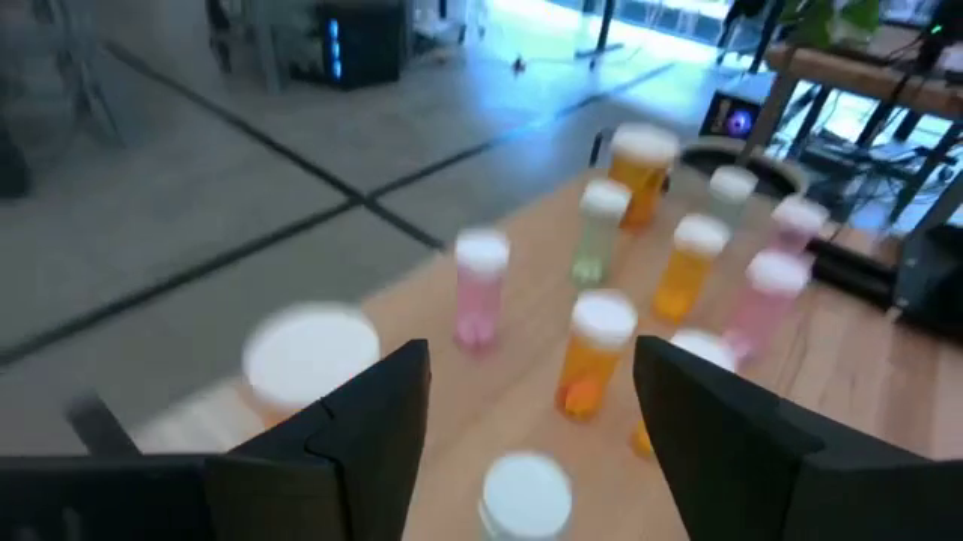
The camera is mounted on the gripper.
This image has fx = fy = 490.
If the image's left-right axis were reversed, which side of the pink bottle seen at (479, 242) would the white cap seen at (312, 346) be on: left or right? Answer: Right.
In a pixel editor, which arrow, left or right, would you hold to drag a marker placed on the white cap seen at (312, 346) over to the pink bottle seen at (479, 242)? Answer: Right.
